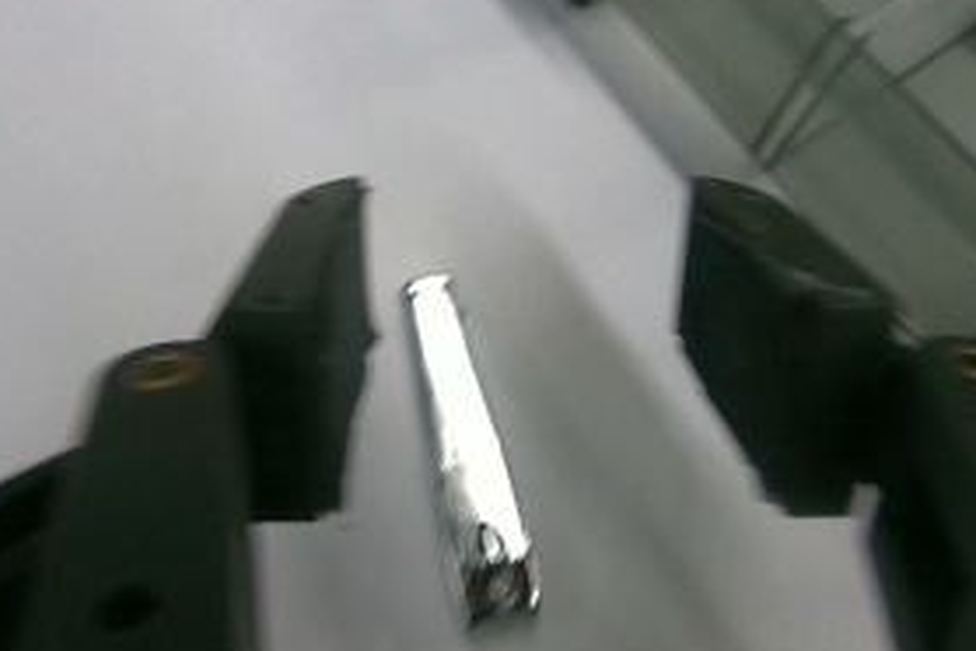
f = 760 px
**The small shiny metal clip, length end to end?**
2.2 inches.

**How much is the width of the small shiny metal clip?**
0.4 inches.

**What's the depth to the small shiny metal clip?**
4.7 inches.

